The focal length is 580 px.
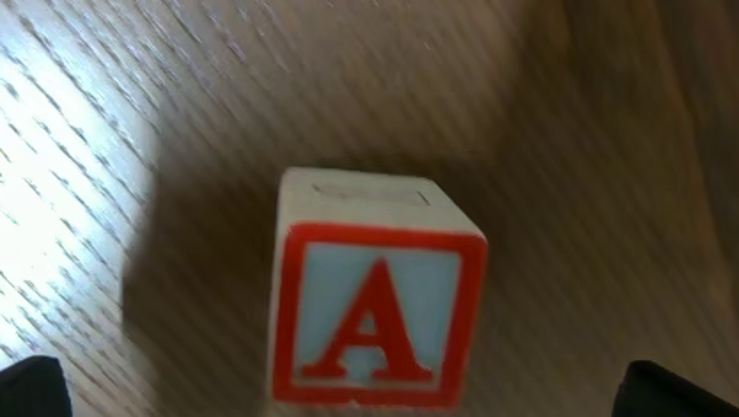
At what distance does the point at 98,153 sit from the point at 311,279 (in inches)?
1.96

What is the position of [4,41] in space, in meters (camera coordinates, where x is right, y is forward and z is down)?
(-0.063, 0.094, -0.029)

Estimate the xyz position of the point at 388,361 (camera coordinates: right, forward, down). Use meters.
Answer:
(0.003, 0.089, 0.023)

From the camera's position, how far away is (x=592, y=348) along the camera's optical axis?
0.431ft

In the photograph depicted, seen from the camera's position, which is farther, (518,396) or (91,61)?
(518,396)

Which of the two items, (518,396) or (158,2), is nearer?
(158,2)

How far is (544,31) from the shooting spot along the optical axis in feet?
0.354

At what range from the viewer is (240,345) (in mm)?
118

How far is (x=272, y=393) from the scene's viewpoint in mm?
87

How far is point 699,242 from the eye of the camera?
0.127 metres

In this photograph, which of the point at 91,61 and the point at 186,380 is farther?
the point at 186,380

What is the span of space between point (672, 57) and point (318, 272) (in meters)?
0.082

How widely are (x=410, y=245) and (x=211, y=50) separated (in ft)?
0.164

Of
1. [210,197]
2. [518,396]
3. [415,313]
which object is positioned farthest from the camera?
[518,396]

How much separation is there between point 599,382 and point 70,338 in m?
0.115

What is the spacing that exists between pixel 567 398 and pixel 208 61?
0.107 metres

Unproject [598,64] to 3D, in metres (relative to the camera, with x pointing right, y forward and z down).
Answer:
(0.044, 0.111, -0.028)

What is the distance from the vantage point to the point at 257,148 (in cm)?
10.6

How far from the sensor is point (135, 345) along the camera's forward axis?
0.376 feet

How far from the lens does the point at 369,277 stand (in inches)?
3.31

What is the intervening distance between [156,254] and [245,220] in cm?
1.8

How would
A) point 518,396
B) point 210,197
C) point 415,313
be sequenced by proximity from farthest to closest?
point 518,396, point 210,197, point 415,313

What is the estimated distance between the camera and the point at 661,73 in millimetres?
114
